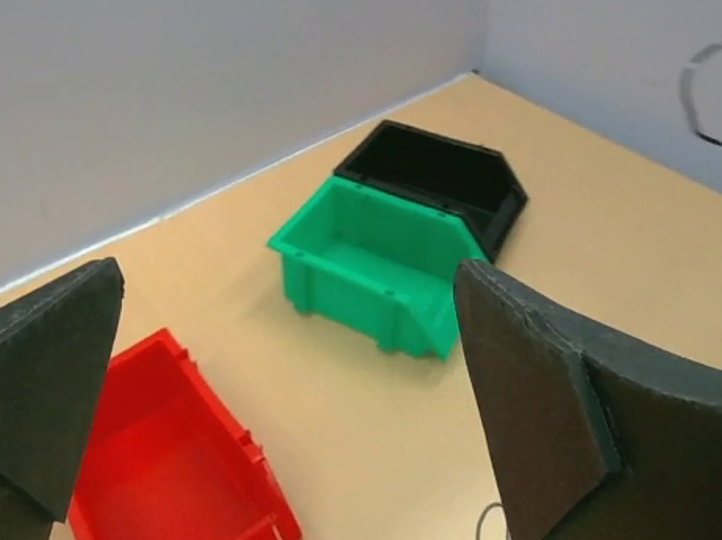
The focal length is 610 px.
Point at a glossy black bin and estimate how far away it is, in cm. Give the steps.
Pixel: (443, 172)
Endpoints: (368, 136), (516, 218)
Size in the image = √((516 - 368)² + (218 - 136)²) = 169 px
Physical size ≈ 18.0 cm
Depth = focal length · physical size / size in the image = 610 · 18.0 / 169 = 65.0 cm
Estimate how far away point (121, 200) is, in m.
0.673
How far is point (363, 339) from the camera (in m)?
0.565
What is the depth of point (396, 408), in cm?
51.0
